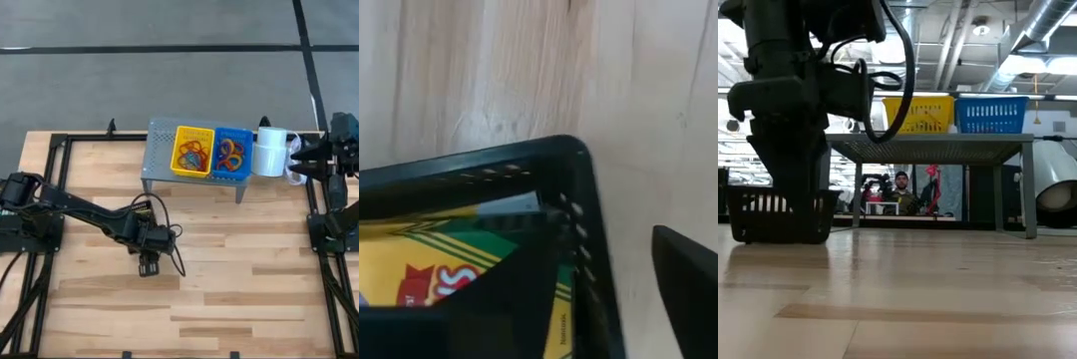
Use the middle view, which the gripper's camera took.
gripper-frame up/down to the yellow-and-green crayon box at pixel (x=387, y=274) - down 0.006 metres
sideways move to the yellow-and-green crayon box at pixel (x=387, y=274) - left 0.070 metres
the yellow-and-green crayon box at pixel (x=387, y=274) distance from lens - 0.101 metres
